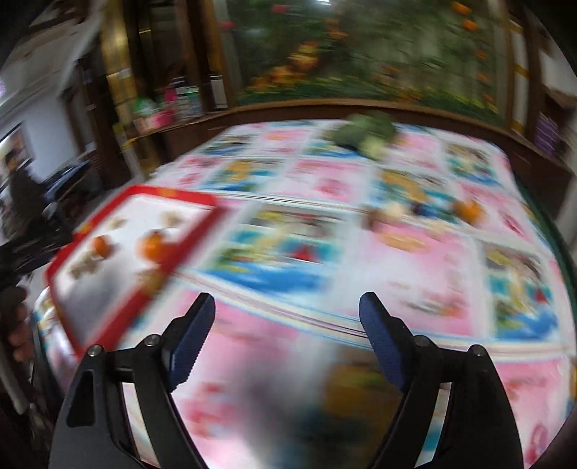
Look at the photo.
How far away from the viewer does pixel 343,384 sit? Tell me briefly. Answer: It's roughly 4.8 inches from the lens.
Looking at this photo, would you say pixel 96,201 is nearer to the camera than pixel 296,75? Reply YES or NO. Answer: NO.
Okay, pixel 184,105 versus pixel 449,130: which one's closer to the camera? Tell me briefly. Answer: Pixel 449,130, by the look of it.
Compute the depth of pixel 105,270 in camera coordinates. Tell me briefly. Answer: The camera is 8.8 inches from pixel 105,270.
